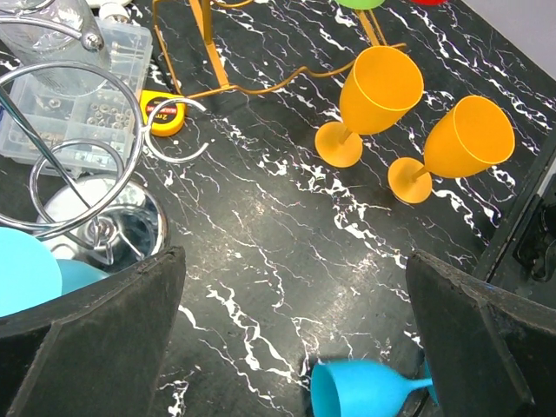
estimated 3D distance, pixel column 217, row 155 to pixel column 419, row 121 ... 33.4 cm
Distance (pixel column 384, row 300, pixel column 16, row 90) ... 51.6 cm
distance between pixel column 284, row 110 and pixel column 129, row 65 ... 21.5 cm
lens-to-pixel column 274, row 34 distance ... 59.5 cm
